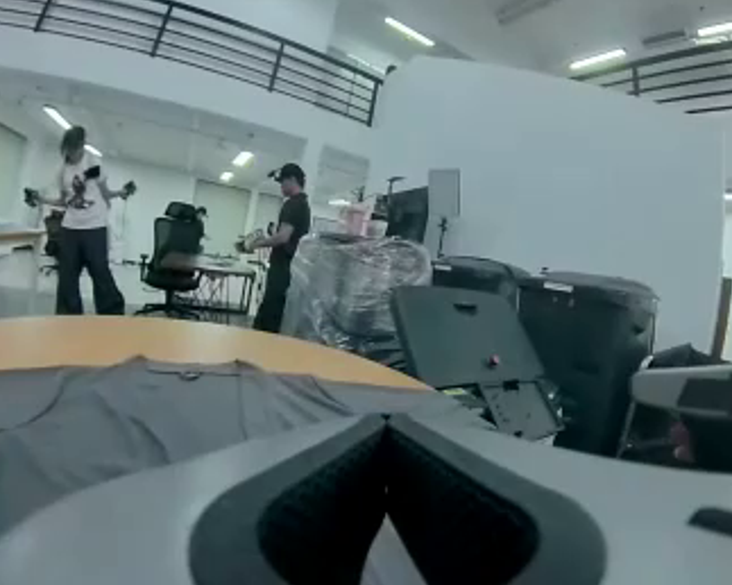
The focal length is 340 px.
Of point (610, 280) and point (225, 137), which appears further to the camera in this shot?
point (225, 137)

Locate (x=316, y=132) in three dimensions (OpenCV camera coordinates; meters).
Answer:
(-0.662, -2.056, 4.103)

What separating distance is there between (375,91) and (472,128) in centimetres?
228.7

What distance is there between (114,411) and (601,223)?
2.420 metres

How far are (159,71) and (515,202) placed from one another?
4.028m

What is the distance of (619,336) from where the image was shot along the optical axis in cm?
113.1

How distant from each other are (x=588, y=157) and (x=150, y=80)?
4388 mm

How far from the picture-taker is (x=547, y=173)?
87.15 inches

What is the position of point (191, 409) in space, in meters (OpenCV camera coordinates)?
(-0.251, 0.174, 0.467)

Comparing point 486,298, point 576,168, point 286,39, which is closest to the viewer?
point 486,298

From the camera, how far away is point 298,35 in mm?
3872

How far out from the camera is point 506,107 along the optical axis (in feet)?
8.316

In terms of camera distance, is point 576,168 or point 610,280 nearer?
point 610,280

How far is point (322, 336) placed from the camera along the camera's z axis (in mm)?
1420

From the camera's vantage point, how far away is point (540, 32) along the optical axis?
5.042 m

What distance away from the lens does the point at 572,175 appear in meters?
2.045

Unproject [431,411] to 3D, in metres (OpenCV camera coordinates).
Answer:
(0.117, 0.218, 0.611)

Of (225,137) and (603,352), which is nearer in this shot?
(603,352)

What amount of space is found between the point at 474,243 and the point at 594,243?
103.1 cm

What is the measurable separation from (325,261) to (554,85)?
2.272 m

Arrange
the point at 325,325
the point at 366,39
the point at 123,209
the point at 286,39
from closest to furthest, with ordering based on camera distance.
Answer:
the point at 325,325 → the point at 286,39 → the point at 366,39 → the point at 123,209

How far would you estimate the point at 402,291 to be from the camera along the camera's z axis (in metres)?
0.990

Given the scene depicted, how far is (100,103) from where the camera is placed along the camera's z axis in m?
3.358
